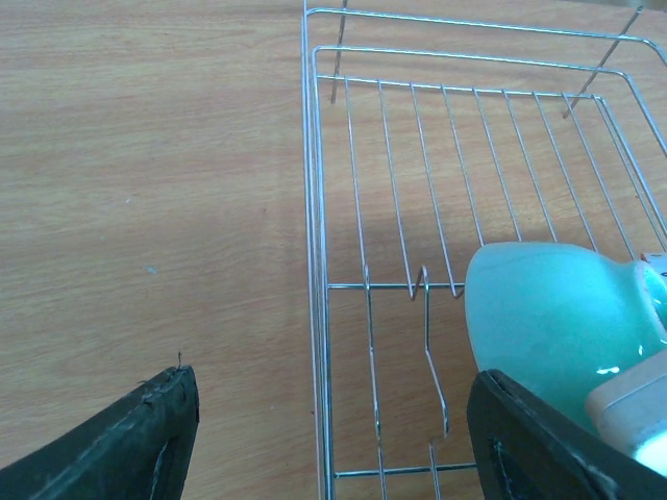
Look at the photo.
In the gripper's forward direction, the gap from the tips to the dish rack at (434,166) measures 0.28 m.
To reach the dish rack at (434,166), the hand has to go right.
